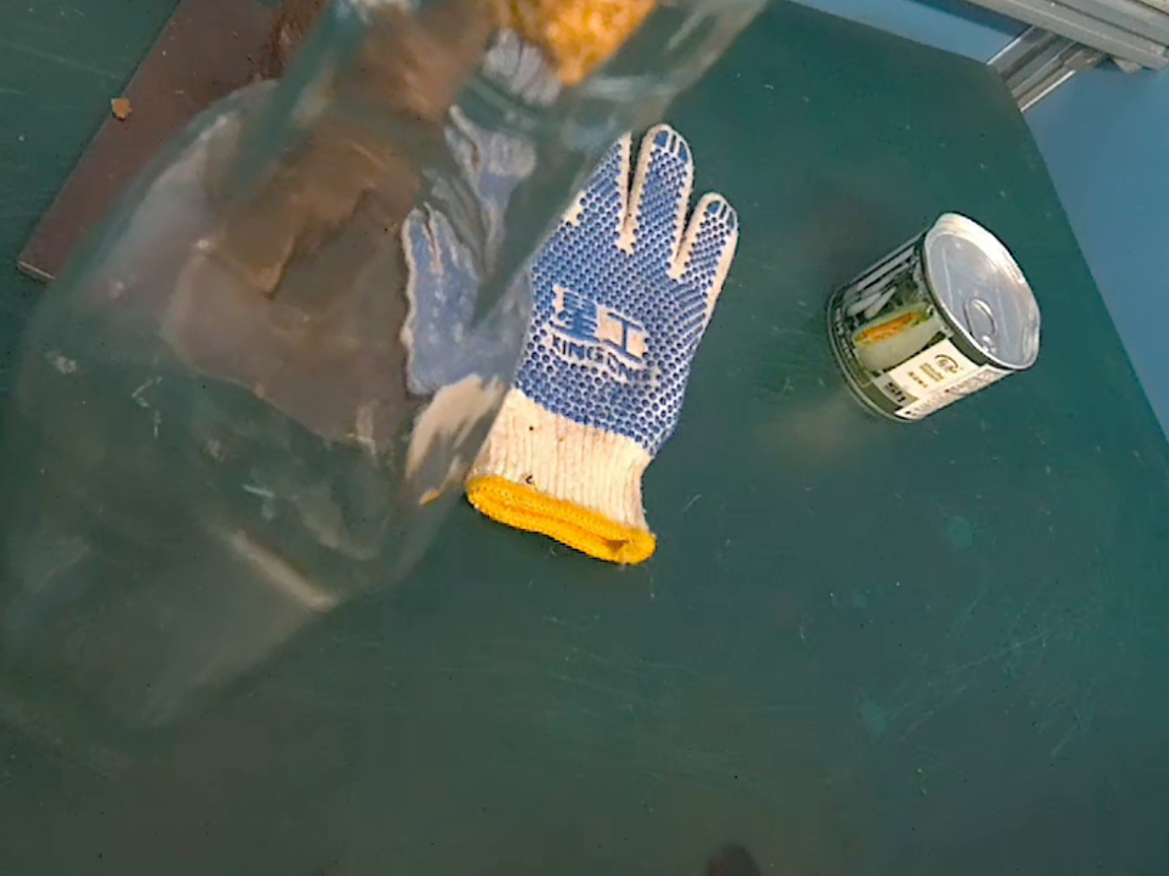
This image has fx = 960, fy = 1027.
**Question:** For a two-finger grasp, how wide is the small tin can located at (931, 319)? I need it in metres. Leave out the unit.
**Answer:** 0.092

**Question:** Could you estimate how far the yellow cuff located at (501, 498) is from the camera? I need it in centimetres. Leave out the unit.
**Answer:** 32.7

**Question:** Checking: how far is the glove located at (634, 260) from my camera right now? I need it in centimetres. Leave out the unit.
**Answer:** 40.1

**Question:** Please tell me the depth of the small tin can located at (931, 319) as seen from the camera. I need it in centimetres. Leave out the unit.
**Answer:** 41.8

